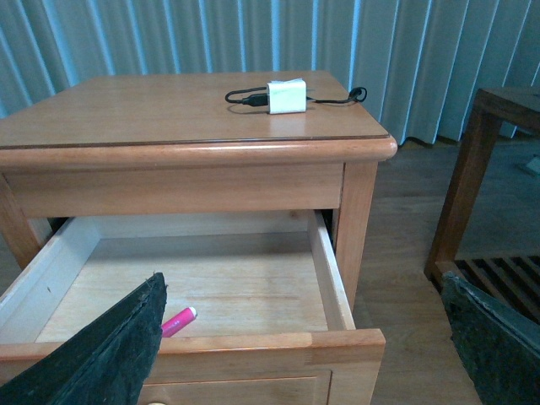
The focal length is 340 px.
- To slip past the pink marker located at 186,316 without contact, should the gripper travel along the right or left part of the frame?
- Right
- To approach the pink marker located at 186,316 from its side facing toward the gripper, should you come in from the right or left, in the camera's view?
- Right
